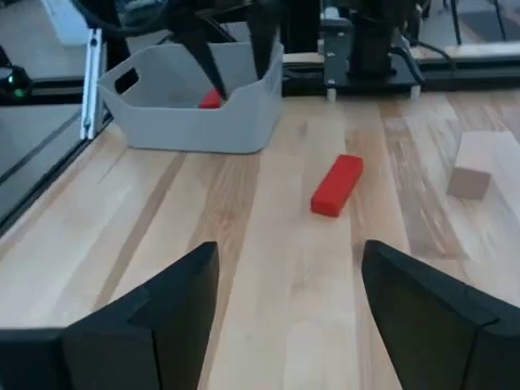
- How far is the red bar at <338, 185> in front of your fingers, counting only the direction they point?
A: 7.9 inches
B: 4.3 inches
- A
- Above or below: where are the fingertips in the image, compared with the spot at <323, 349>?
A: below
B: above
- B
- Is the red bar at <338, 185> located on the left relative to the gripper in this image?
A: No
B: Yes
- A
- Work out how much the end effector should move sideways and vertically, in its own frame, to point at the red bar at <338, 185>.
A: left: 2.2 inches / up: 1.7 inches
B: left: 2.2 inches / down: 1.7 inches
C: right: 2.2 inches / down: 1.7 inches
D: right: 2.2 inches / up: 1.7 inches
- C
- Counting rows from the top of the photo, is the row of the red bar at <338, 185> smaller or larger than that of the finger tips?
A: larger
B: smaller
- B
